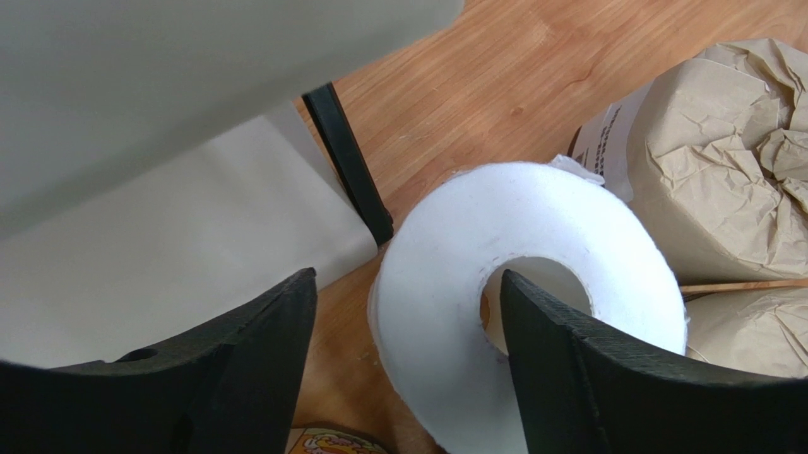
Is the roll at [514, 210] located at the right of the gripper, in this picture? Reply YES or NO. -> YES.
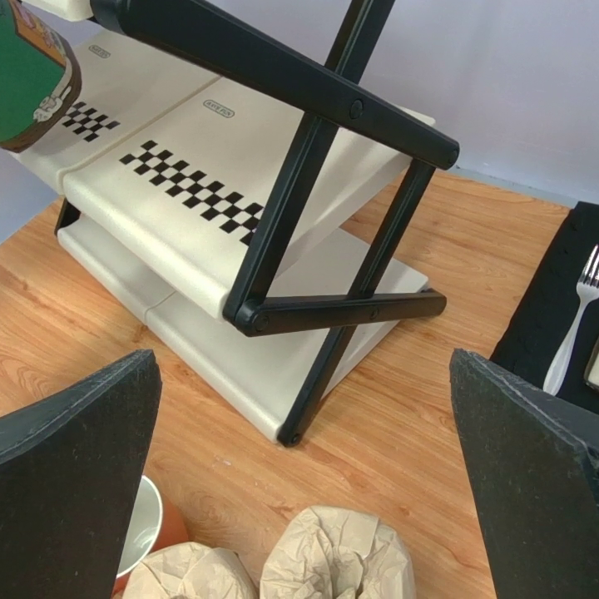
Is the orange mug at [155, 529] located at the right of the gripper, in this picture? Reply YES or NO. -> NO.
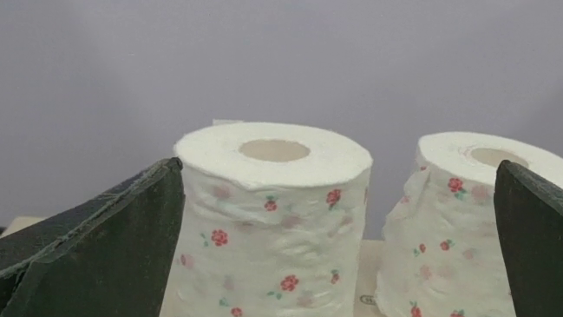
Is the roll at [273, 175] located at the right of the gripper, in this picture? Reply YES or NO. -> NO.
